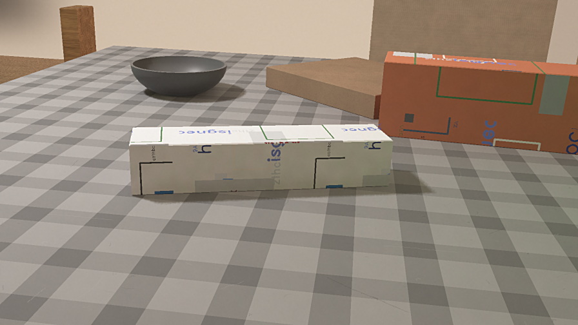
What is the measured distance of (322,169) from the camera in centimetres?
43.4

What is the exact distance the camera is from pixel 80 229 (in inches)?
14.20

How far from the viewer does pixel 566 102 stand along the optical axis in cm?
53.1

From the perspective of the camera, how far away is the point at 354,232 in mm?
372

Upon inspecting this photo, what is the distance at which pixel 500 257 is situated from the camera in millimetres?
348

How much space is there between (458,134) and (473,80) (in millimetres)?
54

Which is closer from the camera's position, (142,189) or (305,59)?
(142,189)

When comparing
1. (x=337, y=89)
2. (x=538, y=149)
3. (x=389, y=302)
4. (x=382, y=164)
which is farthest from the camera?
(x=337, y=89)

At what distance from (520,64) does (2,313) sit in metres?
0.496

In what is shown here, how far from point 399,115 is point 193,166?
0.238 m

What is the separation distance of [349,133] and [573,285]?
0.190m

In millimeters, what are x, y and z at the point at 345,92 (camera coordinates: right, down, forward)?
(64, -79, 658)

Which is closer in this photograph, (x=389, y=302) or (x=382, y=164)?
(x=389, y=302)

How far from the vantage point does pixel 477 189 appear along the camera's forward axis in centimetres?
45.0

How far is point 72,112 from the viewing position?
2.010 ft

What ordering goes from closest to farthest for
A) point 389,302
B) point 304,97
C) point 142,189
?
point 389,302, point 142,189, point 304,97

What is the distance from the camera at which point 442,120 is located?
22.05 inches

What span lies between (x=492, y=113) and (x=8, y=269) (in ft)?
1.405

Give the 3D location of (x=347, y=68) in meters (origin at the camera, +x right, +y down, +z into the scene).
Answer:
(0.077, -0.124, 0.768)

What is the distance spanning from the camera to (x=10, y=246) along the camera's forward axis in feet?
1.106

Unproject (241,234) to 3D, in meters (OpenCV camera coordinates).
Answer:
(-0.030, 0.045, 0.363)

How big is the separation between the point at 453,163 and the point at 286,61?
0.504 metres
